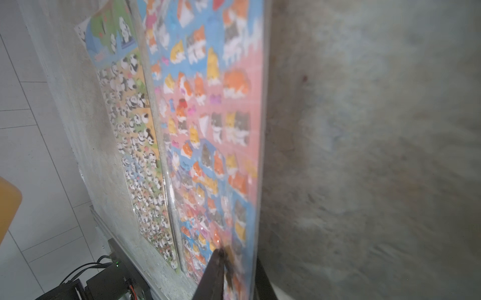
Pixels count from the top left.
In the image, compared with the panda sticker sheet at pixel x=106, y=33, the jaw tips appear lower.
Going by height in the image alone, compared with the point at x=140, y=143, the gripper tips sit lower.
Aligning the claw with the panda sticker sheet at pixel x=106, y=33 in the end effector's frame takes 9.8 cm left and 11.0 cm up.
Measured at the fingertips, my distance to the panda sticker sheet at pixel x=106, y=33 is 17.3 cm.
